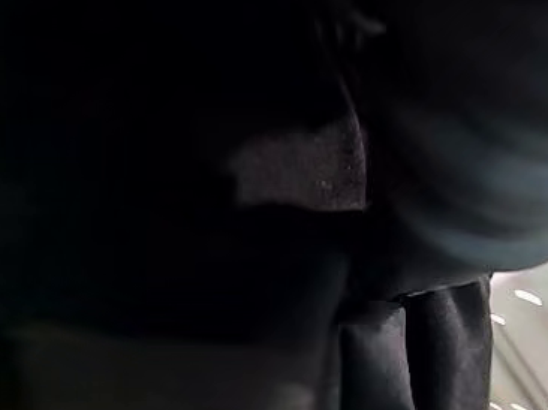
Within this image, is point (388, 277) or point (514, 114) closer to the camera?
point (514, 114)

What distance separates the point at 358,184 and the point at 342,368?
0.034 meters

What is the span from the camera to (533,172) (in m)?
0.064

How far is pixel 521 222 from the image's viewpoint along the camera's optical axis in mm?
70

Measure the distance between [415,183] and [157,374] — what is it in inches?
1.94

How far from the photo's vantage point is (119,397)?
0.069 metres

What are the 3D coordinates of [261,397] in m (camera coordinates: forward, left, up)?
(0.072, 0.002, -0.031)

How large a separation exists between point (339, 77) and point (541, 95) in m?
0.042

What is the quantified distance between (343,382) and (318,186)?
3.6 cm

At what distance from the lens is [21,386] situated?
0.225ft

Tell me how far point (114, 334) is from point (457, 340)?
0.068 metres

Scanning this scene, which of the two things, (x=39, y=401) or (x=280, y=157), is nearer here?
(x=39, y=401)

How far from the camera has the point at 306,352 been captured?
0.076 metres

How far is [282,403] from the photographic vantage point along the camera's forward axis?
0.073 meters

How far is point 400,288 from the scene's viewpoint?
0.085 metres

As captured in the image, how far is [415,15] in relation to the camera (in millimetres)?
61

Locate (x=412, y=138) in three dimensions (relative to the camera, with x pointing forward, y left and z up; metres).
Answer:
(0.069, -0.020, 0.010)

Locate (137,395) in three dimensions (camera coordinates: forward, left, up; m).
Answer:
(0.070, 0.020, -0.028)

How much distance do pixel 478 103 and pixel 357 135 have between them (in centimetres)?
3.1

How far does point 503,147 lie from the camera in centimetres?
6.3
